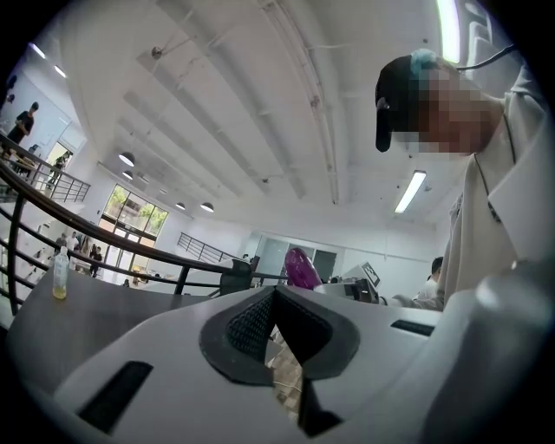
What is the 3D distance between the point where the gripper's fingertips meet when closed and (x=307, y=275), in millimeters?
102

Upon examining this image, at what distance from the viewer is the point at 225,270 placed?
52.03 inches

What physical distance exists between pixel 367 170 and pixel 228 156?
365.6cm

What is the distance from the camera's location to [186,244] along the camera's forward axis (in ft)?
19.817

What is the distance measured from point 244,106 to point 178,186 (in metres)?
5.772

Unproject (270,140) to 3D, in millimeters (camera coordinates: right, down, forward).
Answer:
(-89, -1693, 2517)

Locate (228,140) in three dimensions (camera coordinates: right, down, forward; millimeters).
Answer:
(-1243, -2131, 3063)

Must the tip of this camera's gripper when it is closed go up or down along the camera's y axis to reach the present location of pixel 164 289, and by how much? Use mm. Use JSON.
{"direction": "down", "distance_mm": 1234}

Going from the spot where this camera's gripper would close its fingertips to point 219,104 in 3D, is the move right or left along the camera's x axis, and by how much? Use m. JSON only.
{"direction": "left", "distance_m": 1.168}

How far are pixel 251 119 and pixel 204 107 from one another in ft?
4.393

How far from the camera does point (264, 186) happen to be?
14.833 feet

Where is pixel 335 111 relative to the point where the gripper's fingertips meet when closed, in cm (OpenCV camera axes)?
(84.8, -161.9, 133.9)

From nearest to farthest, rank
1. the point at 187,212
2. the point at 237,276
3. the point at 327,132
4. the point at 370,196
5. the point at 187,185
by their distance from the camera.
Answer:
1. the point at 237,276
2. the point at 327,132
3. the point at 370,196
4. the point at 187,185
5. the point at 187,212

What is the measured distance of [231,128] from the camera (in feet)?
8.677

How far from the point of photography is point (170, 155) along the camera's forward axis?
3.833 meters

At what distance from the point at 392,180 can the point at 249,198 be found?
15.891ft

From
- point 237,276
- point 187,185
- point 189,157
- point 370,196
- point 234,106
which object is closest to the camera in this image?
point 237,276

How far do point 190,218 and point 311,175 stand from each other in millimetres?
7029

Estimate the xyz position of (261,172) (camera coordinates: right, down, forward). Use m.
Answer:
(-0.428, -1.515, 3.911)

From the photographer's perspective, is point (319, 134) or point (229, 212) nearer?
point (319, 134)

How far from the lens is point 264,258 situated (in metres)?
5.724

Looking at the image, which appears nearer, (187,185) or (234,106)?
(234,106)

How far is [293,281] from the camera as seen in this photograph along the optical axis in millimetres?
208

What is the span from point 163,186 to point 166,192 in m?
0.364

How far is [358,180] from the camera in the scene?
2.609 meters

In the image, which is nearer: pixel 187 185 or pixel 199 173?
pixel 199 173

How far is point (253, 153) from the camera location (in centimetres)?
326.8
